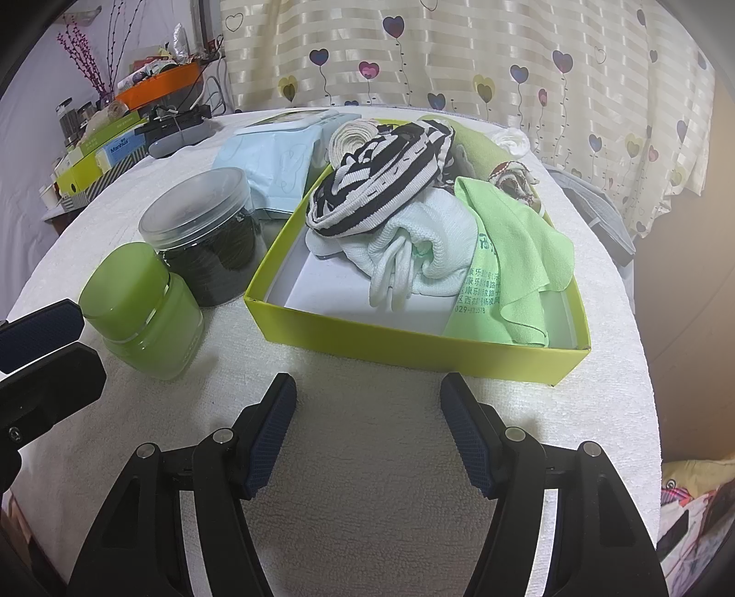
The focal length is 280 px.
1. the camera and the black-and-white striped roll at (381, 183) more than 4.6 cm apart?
yes
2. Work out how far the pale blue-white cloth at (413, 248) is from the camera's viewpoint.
It's about 12.2 cm away.
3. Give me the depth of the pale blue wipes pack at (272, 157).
Approximately 16.3 cm.
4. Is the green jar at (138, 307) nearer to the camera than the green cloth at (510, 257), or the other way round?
The nearer one is the green jar.
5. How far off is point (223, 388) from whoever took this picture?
I'd estimate 12.3 cm.
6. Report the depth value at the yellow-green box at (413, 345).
Its depth is about 11.2 cm.
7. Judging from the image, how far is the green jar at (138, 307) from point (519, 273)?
Estimated: 17.0 cm.
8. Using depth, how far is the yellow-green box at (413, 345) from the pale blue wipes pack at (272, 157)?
About 15.0 cm.
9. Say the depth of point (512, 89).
I'd estimate 44.7 cm.
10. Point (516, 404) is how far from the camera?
The depth is 11.3 cm.
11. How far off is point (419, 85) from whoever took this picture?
Maybe 50.6 cm.
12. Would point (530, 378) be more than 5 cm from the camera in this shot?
yes
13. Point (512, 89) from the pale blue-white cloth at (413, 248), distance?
Best guess: 67.0 cm.
